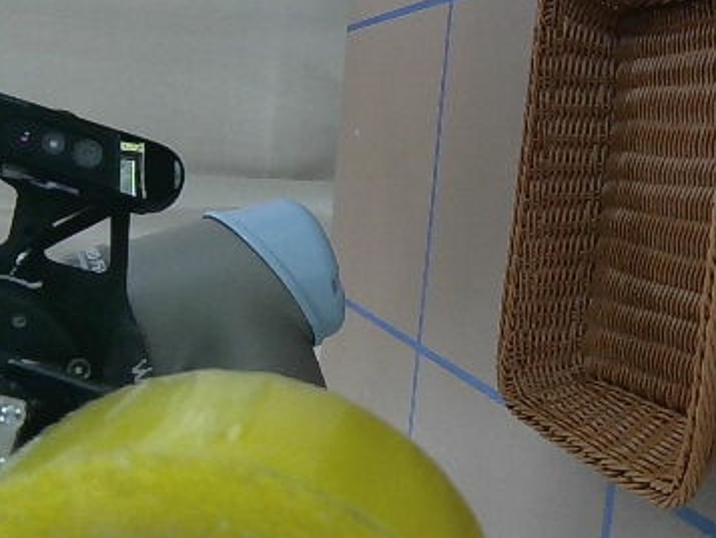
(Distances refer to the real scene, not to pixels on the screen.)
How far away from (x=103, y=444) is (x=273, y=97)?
1.899 m

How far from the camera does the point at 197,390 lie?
140 mm

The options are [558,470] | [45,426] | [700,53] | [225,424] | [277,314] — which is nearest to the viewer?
[225,424]

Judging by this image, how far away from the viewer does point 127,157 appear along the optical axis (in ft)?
1.038

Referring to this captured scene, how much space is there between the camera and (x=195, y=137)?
6.422ft

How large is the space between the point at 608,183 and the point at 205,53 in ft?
4.546

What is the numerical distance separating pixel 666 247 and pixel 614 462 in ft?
0.503

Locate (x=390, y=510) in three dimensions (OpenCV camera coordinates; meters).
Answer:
(0.004, 0.031, 0.119)

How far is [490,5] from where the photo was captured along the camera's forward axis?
92.6 centimetres

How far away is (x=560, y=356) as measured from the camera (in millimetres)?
716

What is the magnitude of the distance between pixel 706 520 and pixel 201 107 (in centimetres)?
154.7

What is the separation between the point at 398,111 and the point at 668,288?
61.0cm

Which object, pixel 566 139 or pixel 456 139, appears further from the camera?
pixel 456 139

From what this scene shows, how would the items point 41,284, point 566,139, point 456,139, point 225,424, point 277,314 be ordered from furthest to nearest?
point 456,139 > point 566,139 > point 277,314 > point 41,284 > point 225,424

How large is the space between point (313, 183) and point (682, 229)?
1456mm

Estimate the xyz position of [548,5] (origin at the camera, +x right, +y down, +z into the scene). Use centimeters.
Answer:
(14.3, -19.9, 68.7)

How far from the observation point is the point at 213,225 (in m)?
0.430

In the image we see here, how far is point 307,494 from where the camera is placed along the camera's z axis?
0.373 ft

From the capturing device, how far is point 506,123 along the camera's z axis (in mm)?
883

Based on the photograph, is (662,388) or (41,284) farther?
(662,388)

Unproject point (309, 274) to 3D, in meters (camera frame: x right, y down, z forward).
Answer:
(-0.022, 0.002, 0.433)

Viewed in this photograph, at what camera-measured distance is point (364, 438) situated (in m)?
0.137

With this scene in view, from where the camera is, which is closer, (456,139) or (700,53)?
(700,53)
